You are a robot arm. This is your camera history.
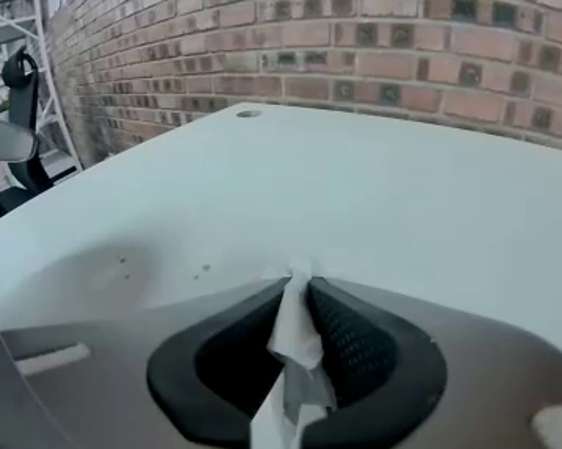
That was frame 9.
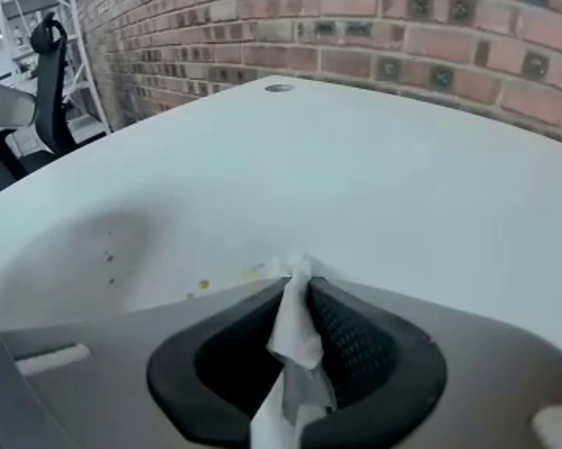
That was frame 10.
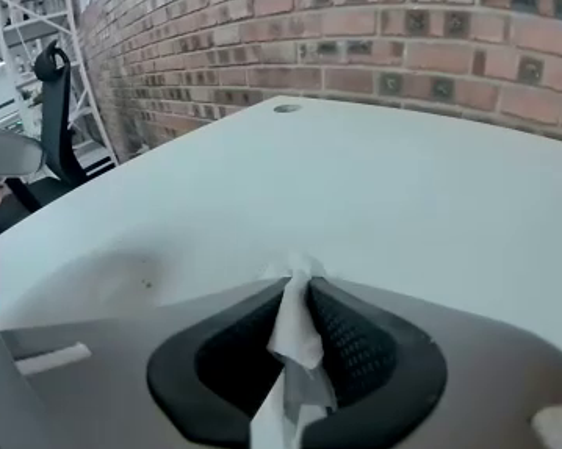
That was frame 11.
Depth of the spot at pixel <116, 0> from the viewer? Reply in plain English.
Measured from the camera, the spot at pixel <116, 0> is 70.3 centimetres away.
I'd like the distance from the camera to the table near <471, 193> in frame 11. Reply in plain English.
The table near <471, 193> in frame 11 has a depth from the camera of 19.3 centimetres.
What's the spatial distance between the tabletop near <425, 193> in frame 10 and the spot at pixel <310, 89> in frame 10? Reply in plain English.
The Euclidean distance from the tabletop near <425, 193> in frame 10 to the spot at pixel <310, 89> in frame 10 measures 32.1 centimetres.
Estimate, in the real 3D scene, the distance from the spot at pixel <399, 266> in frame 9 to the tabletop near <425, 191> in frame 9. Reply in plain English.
The distance separating the spot at pixel <399, 266> in frame 9 and the tabletop near <425, 191> in frame 9 is roughly 11.2 centimetres.
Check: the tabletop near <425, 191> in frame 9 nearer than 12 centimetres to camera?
No
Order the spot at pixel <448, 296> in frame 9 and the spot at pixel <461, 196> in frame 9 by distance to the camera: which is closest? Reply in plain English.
In the comparison between the spot at pixel <448, 296> in frame 9 and the spot at pixel <461, 196> in frame 9, the closer to the camera is the spot at pixel <448, 296> in frame 9.
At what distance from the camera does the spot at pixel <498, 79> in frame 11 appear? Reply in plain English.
Relative to the camera, the spot at pixel <498, 79> in frame 11 sits at a depth of 25.2 centimetres.
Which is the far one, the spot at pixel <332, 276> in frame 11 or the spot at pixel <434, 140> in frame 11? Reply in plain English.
For the spot at pixel <332, 276> in frame 11 versus the spot at pixel <434, 140> in frame 11, the deeper object is the spot at pixel <434, 140> in frame 11.
